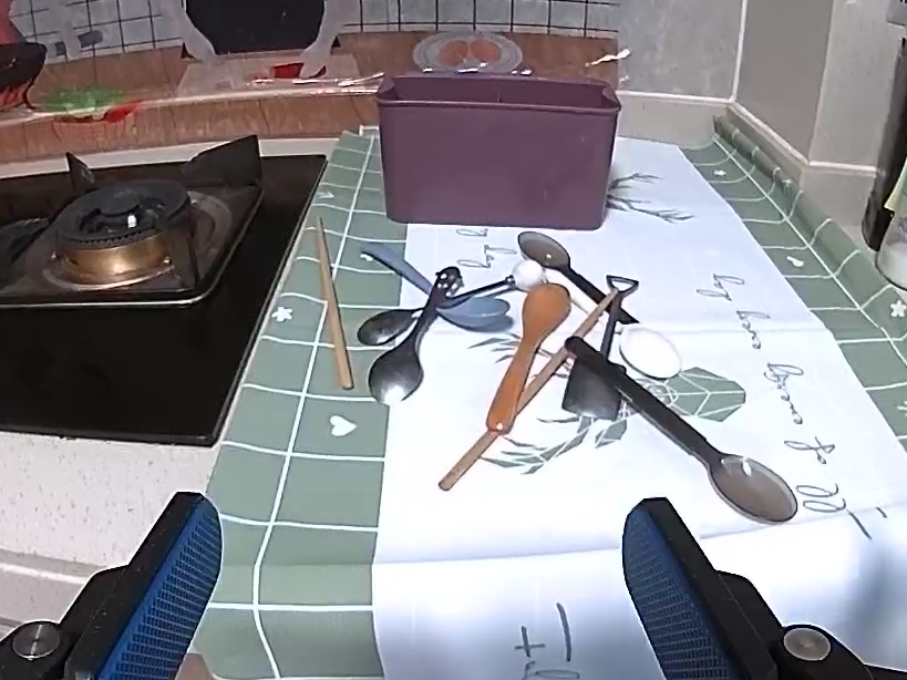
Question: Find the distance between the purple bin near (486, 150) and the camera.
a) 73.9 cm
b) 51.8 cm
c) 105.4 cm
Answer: b)

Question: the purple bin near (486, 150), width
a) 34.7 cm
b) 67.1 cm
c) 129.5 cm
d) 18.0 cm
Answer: d)

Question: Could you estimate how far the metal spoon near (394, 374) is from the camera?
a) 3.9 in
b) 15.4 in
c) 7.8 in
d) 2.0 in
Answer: b)

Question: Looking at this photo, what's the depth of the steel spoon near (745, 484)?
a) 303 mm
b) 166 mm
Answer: a)

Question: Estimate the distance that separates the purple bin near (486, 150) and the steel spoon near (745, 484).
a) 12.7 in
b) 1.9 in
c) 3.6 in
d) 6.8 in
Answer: a)

